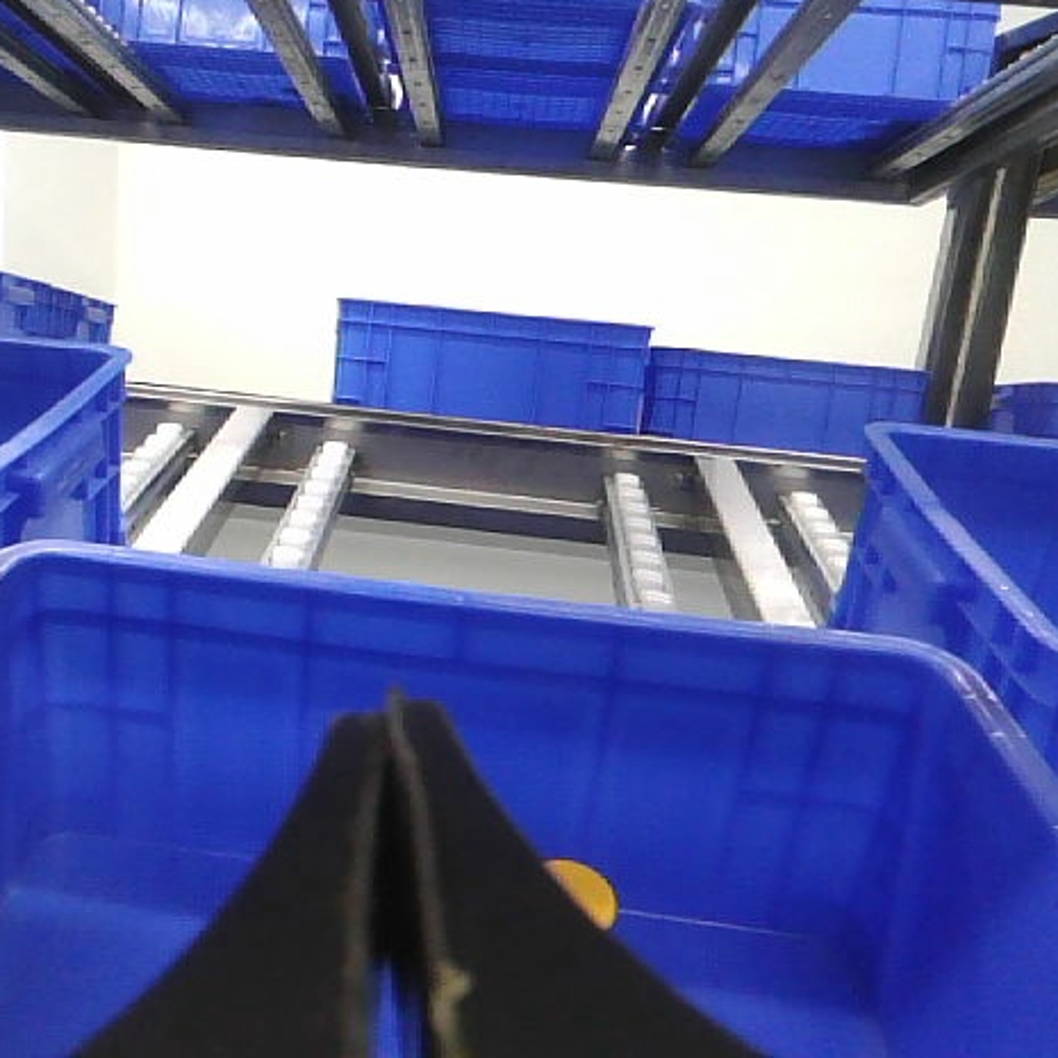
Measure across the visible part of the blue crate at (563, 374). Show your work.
Real size: about 40.1 cm
Edge pixels: (337, 352), (643, 380)
Size in the image = sqrt((643 - 337)^2 + (380 - 352)^2) = 307 px
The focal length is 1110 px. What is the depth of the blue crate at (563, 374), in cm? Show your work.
Distance from the camera = focal length * real size / size in the image = 1110 * 40.1 / 307 = 145.0 cm
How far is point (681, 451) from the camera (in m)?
1.11
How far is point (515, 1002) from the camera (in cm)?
6.6
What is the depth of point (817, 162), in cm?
189.8
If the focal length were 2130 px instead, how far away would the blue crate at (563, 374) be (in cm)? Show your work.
Distance from the camera = focal length * real size / size in the image = 2130 * 40.1 / 307 = 278.2 cm
